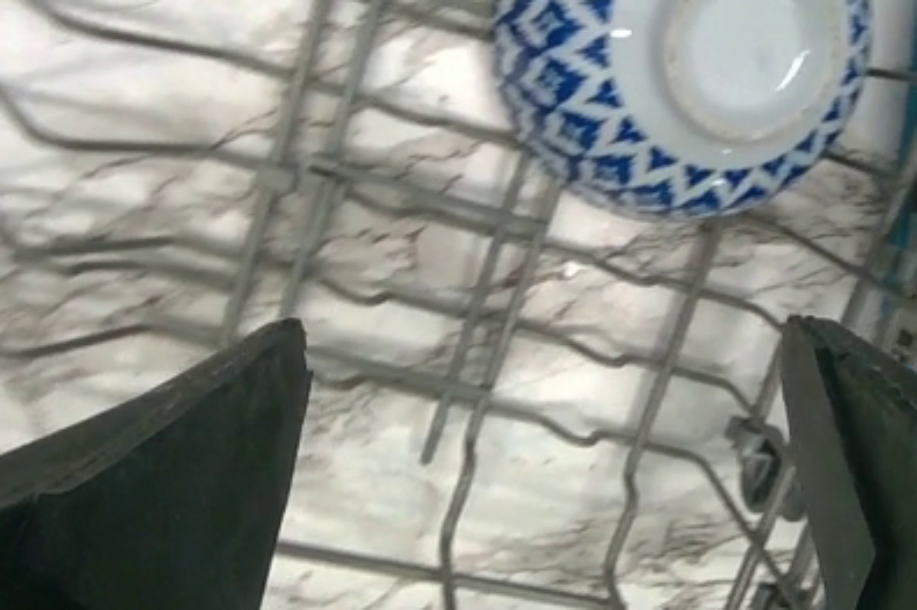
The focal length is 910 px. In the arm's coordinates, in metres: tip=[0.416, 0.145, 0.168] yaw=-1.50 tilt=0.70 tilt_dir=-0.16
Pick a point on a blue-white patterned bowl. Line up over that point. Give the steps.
Blue-white patterned bowl: pixel (683, 17)
Going straight down, the gripper lands at: (481, 198)
Error right in the image ≈ 0.048 m
Error up in the image ≈ 0.054 m
Image right, in the arm's axes = (cos(yaw), sin(yaw)) = (cos(-1.50), sin(-1.50)) = (0.071, -0.997)
Image up, in the arm's axes = (-sin(yaw), cos(yaw)) = (0.997, 0.071)
Move = error right * image right + error up * image up = 0.048 * (0.071, -0.997) + 0.054 * (0.997, 0.071) = (0.057, -0.044) m
Goal = tip + move = (0.416, 0.145) + (0.057, -0.044) = (0.473, 0.101) m
Distance to move = sqrt(0.057^2 + (-0.044)^2) = 0.072 m
Lined up already (within 0.02 m)? 0.072 >= 0.02, so no
